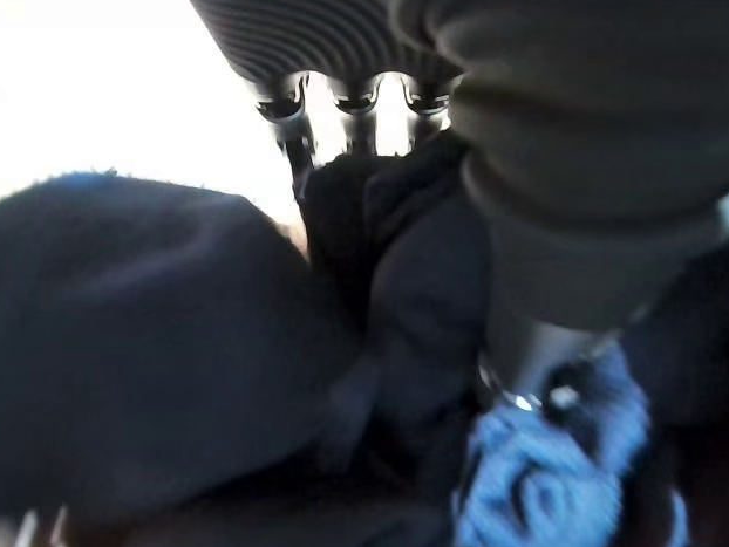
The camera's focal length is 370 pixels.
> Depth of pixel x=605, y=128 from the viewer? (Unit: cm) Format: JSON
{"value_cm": 5.6}
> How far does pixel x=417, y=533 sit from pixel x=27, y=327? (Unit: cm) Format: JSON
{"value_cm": 9.9}
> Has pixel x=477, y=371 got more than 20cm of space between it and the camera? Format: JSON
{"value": false}
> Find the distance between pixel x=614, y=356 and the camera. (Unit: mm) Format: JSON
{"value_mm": 92}
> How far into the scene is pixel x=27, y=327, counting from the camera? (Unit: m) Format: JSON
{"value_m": 0.080}
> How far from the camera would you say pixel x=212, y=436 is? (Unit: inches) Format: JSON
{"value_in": 3.0}
